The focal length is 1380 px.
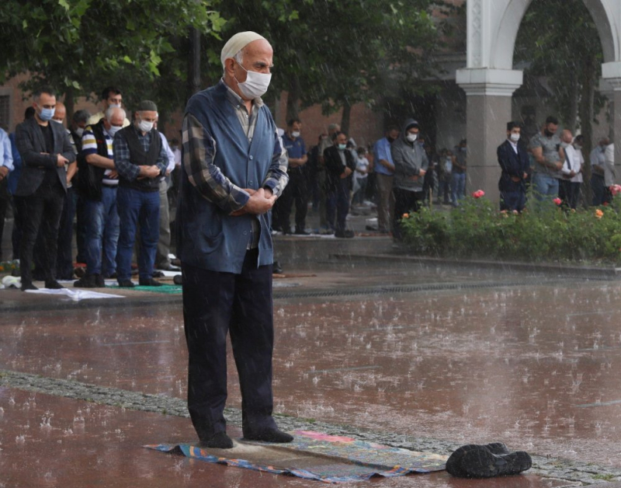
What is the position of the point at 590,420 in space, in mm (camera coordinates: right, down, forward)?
(1464, 924, 7203)

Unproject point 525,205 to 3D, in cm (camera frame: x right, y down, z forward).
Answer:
(310, -55, 1984)

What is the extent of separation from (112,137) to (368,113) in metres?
43.3

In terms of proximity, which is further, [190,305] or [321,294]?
[321,294]

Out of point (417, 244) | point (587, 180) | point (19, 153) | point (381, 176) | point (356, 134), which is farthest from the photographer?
point (356, 134)

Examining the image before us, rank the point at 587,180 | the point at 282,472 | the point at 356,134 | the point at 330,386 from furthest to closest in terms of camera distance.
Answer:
the point at 356,134
the point at 587,180
the point at 330,386
the point at 282,472

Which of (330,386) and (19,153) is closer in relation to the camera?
(330,386)

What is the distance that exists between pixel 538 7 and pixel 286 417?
88.9ft

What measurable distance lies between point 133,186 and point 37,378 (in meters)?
5.97

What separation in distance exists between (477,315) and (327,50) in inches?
532

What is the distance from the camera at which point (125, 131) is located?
46.8 feet

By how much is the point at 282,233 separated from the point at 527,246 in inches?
333

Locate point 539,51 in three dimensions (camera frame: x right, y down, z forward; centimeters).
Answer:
(585, -492, 3525)

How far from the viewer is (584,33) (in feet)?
106

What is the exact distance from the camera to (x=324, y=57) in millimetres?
25422

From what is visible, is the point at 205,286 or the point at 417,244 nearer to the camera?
the point at 205,286

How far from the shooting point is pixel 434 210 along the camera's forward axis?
20.4 m

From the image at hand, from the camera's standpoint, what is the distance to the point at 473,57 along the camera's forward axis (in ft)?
73.6

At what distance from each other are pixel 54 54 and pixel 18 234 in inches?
88.9

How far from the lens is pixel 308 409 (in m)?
7.61

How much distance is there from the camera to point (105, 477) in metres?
5.70

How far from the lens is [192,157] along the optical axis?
6445mm

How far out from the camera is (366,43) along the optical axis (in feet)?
88.5
